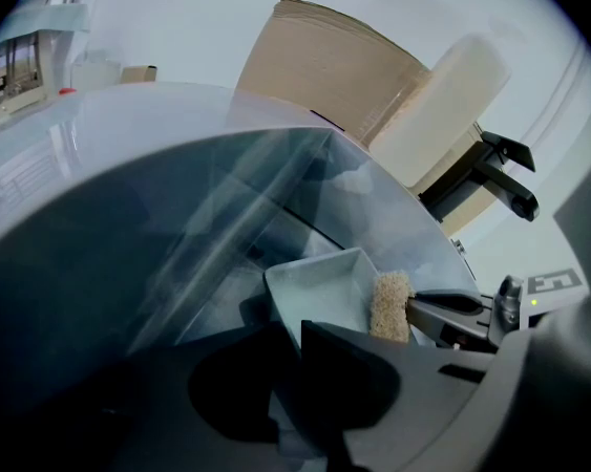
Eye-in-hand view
Which one's further back, the spot at pixel (393,141) or the spot at pixel (334,191)? Return JSON.

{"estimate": "spot at pixel (334,191)"}

Depth of the spot at pixel (395,283) from the viewer in centimetres? Return JSON.

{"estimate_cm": 16.0}

At what distance from the camera does the spot at pixel (354,253) appear in centimetres? Return JSON.

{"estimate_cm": 20.4}

Need the closer of the spot at pixel (404,241) and the spot at pixel (358,319) to the camera. Return JSON.

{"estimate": "spot at pixel (358,319)"}

i need the depth for the spot at pixel (356,292)
Measure in centimetres. Return JSON.

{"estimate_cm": 20.9}

What's the length of the vector from the spot at pixel (393,141) to the spot at pixel (356,292) in centimetres? Return JSON.

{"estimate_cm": 19.5}

